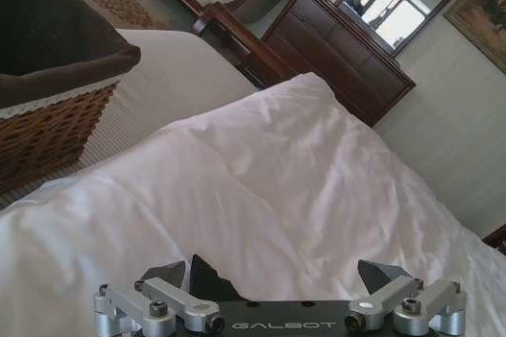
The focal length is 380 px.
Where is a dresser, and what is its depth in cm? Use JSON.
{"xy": [313, 36], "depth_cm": 293.0}
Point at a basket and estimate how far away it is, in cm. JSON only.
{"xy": [36, 63], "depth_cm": 57.4}
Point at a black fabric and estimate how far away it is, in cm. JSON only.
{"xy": [25, 41], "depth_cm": 56.4}
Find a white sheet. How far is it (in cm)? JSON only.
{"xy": [273, 185], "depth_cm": 61.8}
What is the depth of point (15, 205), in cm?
30.1
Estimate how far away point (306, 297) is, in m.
0.471
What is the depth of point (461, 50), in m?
3.090
